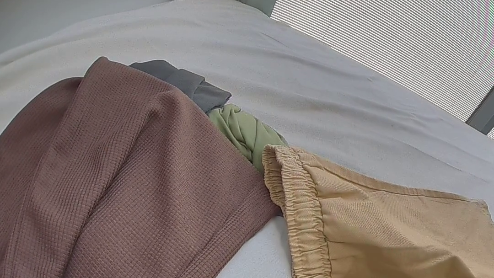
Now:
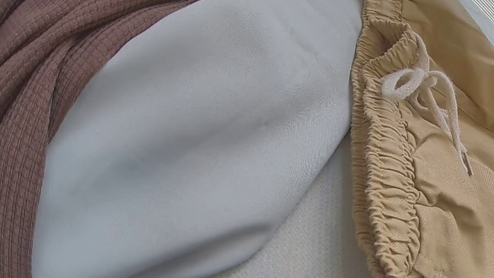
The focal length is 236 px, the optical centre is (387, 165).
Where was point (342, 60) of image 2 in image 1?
out of view
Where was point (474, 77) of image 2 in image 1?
out of view
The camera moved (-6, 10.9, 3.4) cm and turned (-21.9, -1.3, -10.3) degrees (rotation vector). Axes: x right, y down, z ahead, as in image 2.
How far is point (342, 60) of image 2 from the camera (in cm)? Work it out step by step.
Same point in image 1: out of view, so can't triangulate
Estimated depth ~ 13.3 cm
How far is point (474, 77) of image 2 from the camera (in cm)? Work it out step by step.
Same point in image 1: out of view, so can't triangulate
Estimated depth ~ 20.4 cm
